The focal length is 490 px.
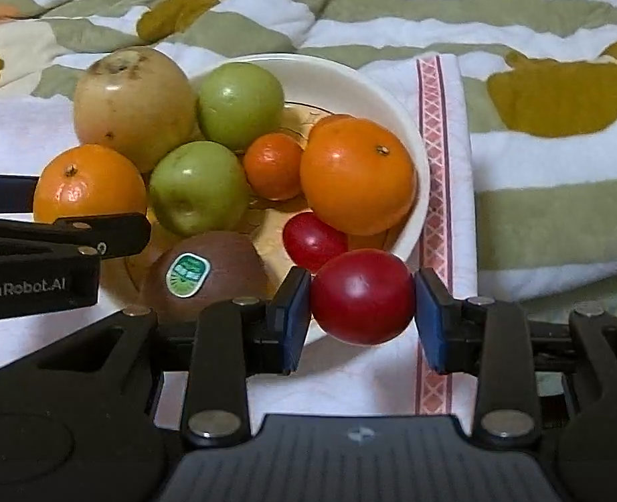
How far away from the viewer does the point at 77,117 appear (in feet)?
0.82

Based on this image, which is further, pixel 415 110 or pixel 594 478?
pixel 415 110

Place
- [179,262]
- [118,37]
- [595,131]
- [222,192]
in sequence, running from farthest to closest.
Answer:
[118,37] > [595,131] > [222,192] > [179,262]

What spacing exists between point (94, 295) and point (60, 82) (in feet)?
2.22

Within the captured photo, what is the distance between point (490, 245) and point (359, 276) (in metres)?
0.33

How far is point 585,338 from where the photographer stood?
80mm

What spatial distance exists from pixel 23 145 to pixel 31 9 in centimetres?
68.4

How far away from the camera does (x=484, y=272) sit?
432mm

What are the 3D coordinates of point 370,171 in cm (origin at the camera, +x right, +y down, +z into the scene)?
(2.8, -3.6, 22.6)

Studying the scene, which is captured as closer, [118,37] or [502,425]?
[502,425]

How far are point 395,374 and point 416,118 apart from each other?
0.17m

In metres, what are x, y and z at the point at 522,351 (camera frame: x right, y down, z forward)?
(0.036, 0.018, 0.079)

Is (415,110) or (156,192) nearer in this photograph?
(156,192)

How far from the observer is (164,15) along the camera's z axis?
703 mm

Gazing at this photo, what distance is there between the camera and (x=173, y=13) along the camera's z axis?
2.296 ft

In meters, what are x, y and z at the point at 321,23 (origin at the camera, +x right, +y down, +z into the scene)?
(0.015, -0.335, 0.687)

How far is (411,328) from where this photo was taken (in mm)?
248

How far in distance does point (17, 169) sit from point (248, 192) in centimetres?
21.7

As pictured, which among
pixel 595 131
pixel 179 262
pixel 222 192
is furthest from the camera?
pixel 595 131

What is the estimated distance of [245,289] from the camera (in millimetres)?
228

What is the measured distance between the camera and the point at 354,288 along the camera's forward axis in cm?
13.7

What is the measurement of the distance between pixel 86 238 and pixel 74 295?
27mm

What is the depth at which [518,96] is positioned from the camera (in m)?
0.45
